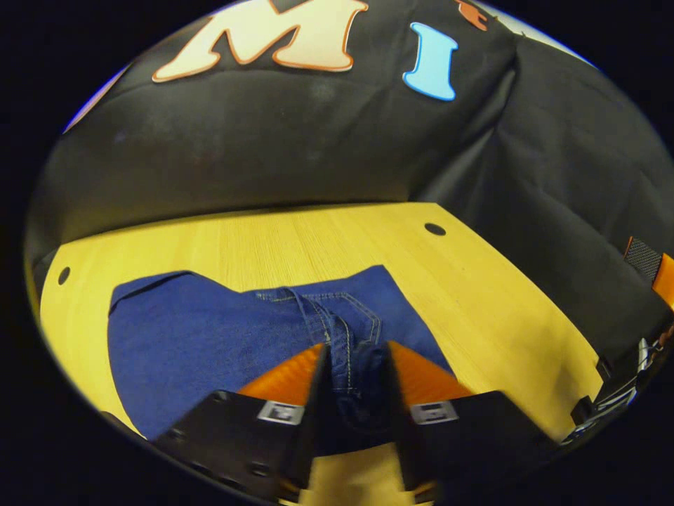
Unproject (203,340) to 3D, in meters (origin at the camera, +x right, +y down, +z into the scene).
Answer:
(-0.134, 0.095, 0.177)

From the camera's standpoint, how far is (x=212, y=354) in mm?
167

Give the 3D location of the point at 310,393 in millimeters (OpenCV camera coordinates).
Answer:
(-13, 66, 76)

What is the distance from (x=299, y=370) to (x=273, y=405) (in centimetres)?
3.8

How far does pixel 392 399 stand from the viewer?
0.228ft

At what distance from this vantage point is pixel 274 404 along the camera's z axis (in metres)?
0.063

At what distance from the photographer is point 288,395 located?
0.075 metres

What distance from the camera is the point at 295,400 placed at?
72mm

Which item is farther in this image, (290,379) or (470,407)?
(290,379)

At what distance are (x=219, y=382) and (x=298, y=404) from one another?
13.3 cm

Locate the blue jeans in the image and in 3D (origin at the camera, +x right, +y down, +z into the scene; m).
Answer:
(204, 344), at (-0.131, 0.098, 0.173)

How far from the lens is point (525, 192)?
22.11 inches

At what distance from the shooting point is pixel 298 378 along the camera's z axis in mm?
91

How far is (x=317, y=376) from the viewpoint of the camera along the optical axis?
9.2 centimetres

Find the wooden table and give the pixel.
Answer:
(498,295)

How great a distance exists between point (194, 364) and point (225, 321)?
0.062 metres

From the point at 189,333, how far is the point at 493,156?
982 millimetres

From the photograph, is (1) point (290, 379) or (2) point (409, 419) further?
(1) point (290, 379)

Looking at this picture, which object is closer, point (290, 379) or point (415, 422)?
point (415, 422)
